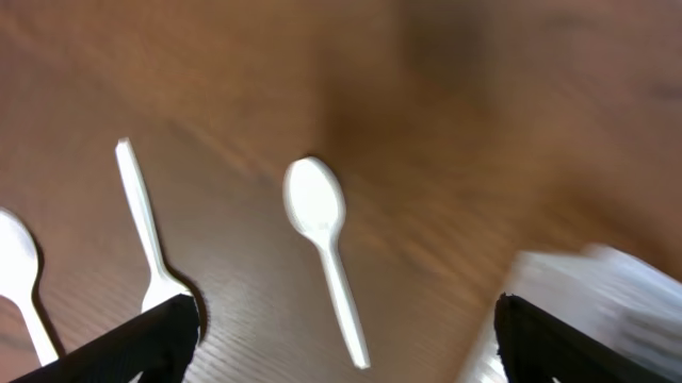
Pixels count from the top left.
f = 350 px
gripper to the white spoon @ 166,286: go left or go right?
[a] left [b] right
a
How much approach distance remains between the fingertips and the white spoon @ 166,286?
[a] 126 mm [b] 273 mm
a
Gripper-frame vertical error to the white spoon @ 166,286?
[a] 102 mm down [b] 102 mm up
a
